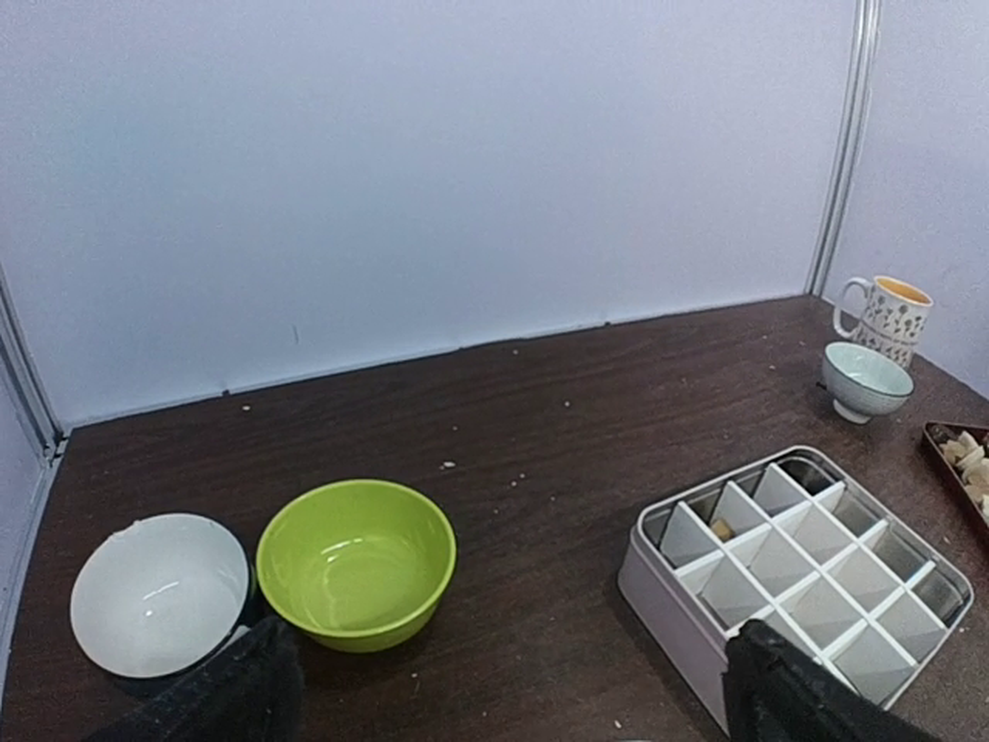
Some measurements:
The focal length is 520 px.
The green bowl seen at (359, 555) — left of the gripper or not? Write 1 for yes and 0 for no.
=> 1
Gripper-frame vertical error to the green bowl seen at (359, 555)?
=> Move the gripper 14.1 cm down.
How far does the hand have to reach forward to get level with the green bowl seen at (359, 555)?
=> That'd be 17.6 cm.
